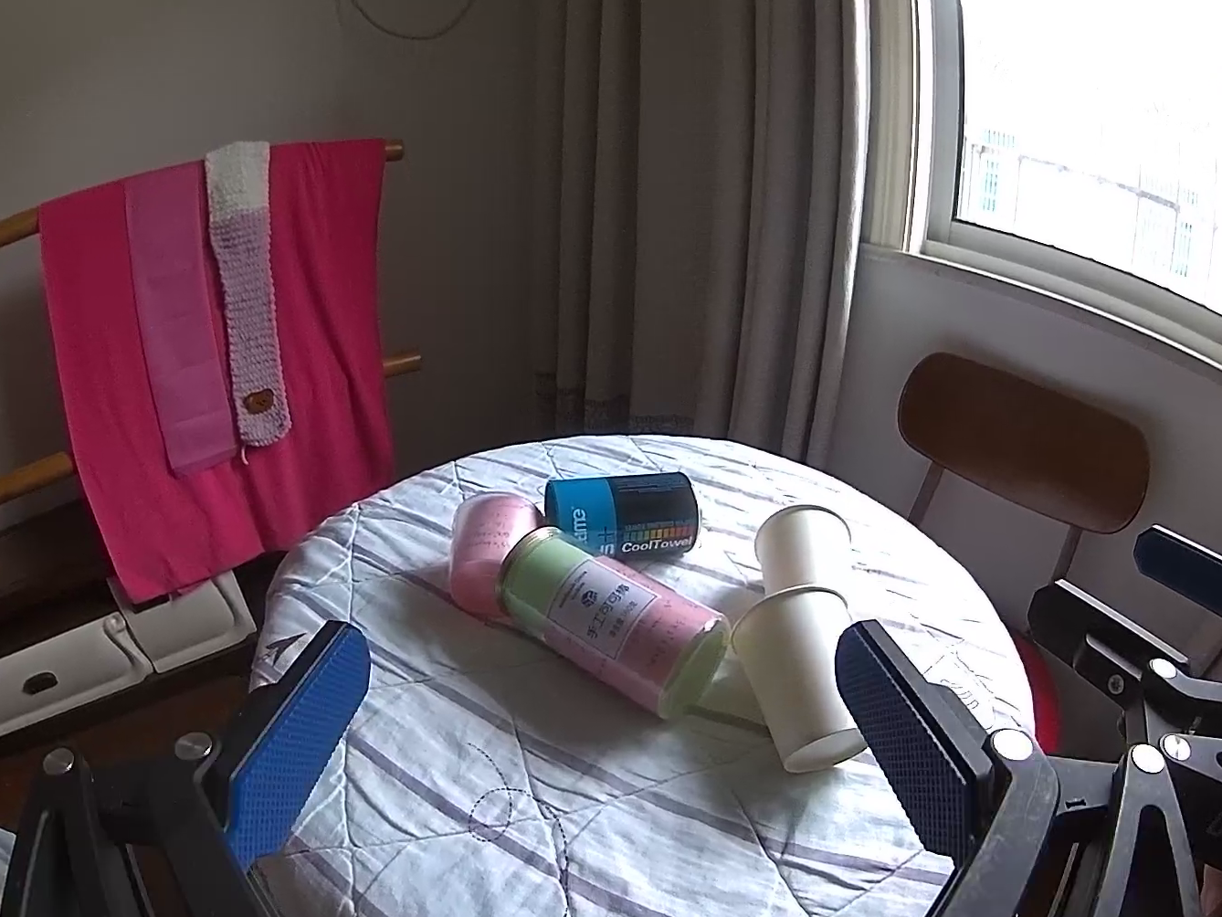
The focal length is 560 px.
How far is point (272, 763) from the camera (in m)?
0.067
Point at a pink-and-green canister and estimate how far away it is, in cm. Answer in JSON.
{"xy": [612, 620], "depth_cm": 28.5}
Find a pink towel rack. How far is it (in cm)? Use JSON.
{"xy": [219, 355], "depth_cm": 82.3}
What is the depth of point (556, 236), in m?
1.299
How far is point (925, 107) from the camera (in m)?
0.703
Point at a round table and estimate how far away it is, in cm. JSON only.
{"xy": [612, 867], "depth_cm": 20.5}
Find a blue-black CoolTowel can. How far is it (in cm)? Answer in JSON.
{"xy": [624, 515], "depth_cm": 38.9}
